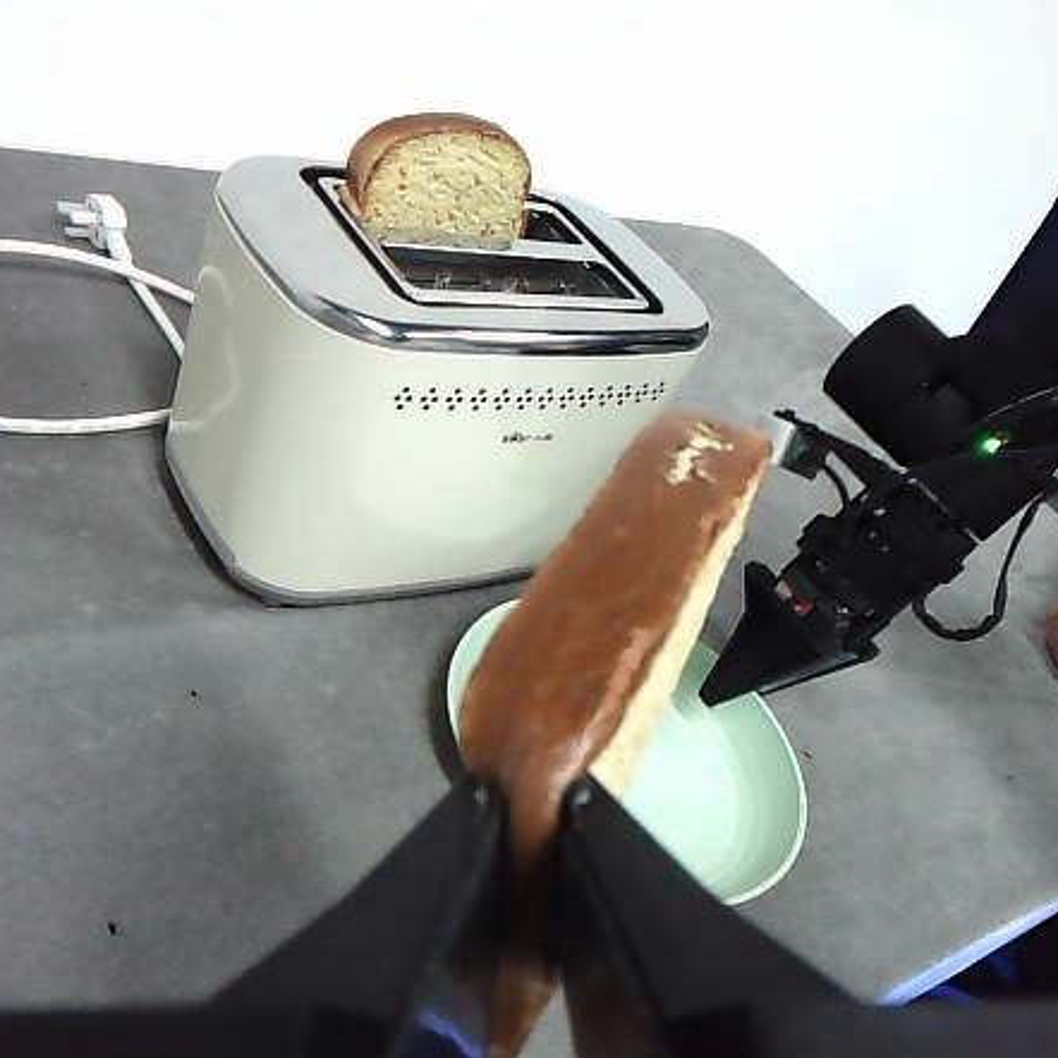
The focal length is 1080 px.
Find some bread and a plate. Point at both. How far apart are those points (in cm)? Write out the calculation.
Bread: pixel (432, 178), depth: about 52.7 cm
Plate: pixel (714, 791), depth: about 57.5 cm
Offset across the image: about 33.9 cm
Depth offset = 57.5 - 52.7 = 4.8 cm
Distance = sqrt(offset across the image^2 + depth offset^2) = sqrt(33.9^2 + 4.8^2) = 34.2 cm
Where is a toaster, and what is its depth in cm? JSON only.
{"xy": [400, 417], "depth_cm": 48.1}
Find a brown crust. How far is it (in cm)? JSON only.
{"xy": [391, 132], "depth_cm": 50.9}
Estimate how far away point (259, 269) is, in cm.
46.6
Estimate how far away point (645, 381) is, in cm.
55.0
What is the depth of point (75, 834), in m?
0.430
